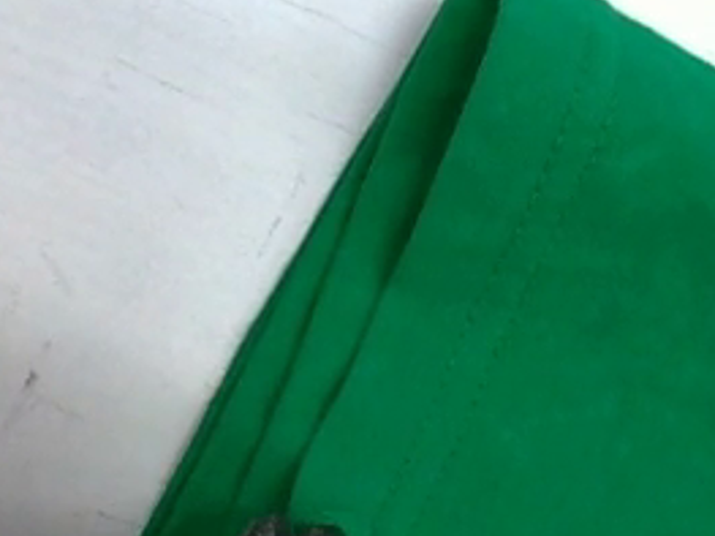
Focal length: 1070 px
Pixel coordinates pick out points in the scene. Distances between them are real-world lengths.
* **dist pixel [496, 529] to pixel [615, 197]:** 5.9 centimetres
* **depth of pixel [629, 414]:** 18.0 centimetres
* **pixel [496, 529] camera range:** 17.2 centimetres
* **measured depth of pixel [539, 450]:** 17.6 centimetres
